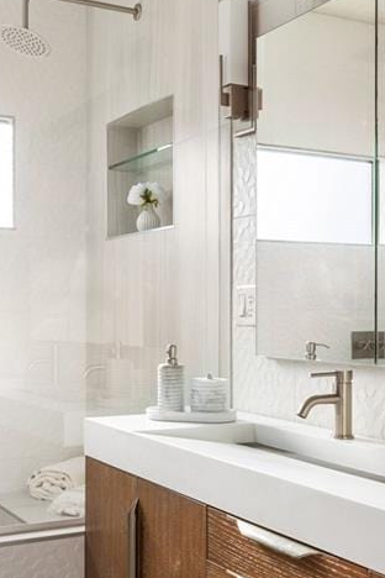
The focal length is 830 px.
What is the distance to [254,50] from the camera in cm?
224

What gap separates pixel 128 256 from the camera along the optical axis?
2.28 m

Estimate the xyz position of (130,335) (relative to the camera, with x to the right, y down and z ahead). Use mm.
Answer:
(-173, 128, 2292)

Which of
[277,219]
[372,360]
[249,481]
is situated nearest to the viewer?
[249,481]

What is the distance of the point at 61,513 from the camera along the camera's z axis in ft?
7.28

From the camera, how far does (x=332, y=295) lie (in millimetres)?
1928

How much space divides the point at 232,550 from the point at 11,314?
894 mm

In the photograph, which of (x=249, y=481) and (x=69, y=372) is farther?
(x=69, y=372)

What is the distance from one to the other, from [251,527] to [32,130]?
119 cm

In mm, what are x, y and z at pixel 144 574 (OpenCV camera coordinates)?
(-109, 653, 1892)

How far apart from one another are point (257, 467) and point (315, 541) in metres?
0.23

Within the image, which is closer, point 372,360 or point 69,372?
point 372,360

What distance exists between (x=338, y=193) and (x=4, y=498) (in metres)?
1.13

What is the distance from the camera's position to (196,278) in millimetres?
2393

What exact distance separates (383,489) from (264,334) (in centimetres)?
86

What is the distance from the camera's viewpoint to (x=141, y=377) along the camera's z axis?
2321 millimetres

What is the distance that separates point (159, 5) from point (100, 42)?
0.23 m

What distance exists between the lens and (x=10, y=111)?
213cm

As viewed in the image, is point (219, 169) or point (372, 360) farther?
point (219, 169)

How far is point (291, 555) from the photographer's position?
1.37 metres

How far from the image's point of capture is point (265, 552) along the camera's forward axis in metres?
1.47

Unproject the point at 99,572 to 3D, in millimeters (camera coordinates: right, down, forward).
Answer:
(-240, 730, 2133)

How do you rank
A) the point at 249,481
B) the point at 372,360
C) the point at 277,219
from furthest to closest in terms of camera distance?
the point at 277,219 > the point at 372,360 > the point at 249,481
